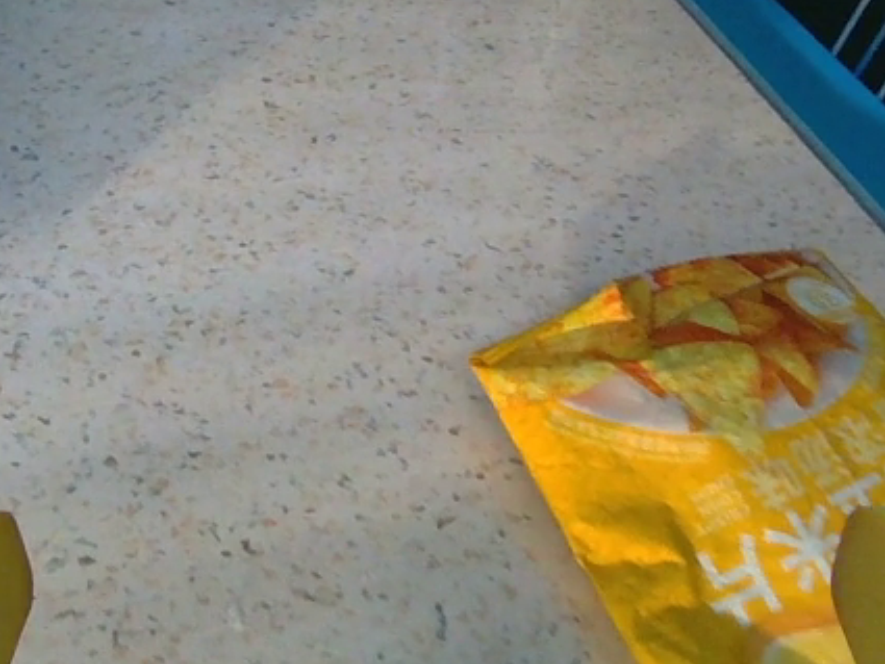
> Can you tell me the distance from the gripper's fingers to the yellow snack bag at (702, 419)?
Around 12.1 centimetres to the yellow snack bag at (702, 419).
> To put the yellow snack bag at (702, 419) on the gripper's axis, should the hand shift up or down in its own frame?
In the tool frame, the vertical direction toward the yellow snack bag at (702, 419) is down.
